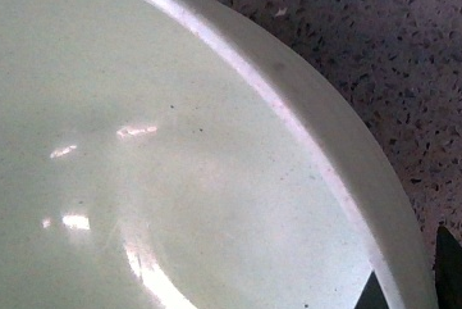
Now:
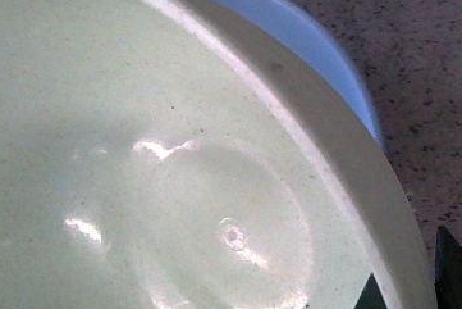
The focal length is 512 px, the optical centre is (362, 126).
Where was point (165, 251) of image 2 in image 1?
moved
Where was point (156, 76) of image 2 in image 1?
moved
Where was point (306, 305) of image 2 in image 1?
moved
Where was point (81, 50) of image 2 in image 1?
moved
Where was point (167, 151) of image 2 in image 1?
moved
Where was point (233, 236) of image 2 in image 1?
moved
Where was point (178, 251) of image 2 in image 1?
moved
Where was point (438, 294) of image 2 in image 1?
on the gripper
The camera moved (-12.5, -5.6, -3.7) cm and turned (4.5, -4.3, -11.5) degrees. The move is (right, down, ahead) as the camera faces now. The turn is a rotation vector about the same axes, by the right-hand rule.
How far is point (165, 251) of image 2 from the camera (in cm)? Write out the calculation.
In image 1: it moved, so can't triangulate
Depth by eye ≈ 14.3 cm
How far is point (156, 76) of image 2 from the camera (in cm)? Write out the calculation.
In image 1: it moved, so can't triangulate
Depth by eye ≈ 12.0 cm
